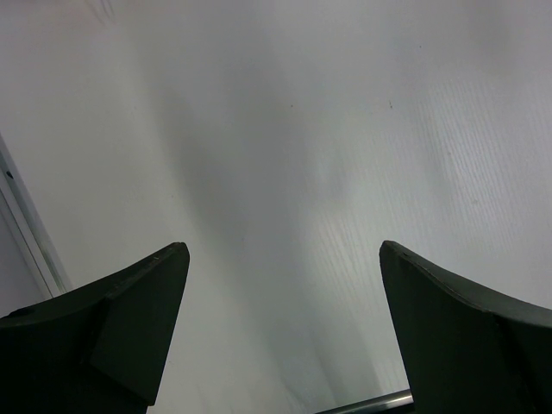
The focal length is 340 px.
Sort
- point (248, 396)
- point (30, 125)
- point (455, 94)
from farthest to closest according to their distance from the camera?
point (248, 396)
point (30, 125)
point (455, 94)

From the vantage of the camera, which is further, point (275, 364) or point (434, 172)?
point (275, 364)

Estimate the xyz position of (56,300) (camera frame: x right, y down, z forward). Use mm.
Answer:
(-57, 24, 86)

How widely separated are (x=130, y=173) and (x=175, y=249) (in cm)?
21.0

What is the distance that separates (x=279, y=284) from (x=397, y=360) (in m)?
0.14

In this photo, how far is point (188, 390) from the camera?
1.158ft

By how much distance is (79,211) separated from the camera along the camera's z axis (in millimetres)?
324

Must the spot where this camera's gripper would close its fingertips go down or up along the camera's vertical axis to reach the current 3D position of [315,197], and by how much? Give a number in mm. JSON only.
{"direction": "up", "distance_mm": 29}

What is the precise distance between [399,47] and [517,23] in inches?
3.73

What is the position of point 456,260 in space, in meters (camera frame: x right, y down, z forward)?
(0.163, 0.049, 0.310)

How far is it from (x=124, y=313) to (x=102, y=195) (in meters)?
0.26

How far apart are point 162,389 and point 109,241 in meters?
0.17

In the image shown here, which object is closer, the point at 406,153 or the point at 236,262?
the point at 406,153

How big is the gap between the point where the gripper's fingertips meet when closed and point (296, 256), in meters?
0.17

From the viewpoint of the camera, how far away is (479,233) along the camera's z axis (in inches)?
11.98

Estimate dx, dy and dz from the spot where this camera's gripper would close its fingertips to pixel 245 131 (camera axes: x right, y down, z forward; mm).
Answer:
(-32, -87, 152)

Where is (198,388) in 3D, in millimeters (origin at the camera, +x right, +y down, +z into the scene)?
(-86, 190, 352)

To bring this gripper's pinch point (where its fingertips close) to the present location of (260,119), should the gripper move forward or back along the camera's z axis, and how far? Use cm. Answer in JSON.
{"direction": "forward", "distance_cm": 14.9}

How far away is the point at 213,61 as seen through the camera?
292 millimetres

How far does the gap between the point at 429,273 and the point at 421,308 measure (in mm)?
11

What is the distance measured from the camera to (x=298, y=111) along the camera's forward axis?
0.29 metres

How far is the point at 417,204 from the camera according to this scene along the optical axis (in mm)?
303

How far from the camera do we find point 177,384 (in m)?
0.35

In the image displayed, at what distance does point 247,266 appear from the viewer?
0.32 m

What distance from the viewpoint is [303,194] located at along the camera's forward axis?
0.31 meters

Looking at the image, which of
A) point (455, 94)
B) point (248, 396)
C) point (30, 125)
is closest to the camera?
point (455, 94)

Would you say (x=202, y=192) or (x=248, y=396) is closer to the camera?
(x=202, y=192)
